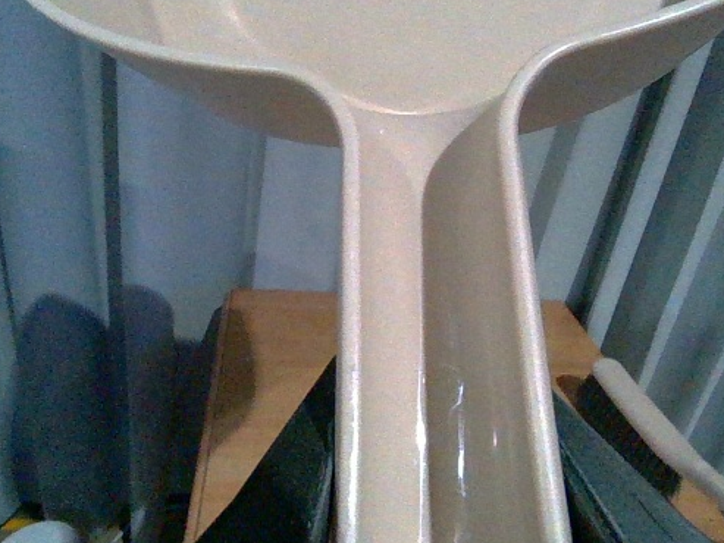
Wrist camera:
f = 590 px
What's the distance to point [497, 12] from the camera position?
173 millimeters
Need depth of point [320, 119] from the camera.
107 millimeters
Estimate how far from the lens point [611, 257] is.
781 millimeters
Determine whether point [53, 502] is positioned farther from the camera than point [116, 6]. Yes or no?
Yes
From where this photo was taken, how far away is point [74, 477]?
843 millimeters
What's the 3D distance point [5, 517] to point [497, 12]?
1044 millimeters
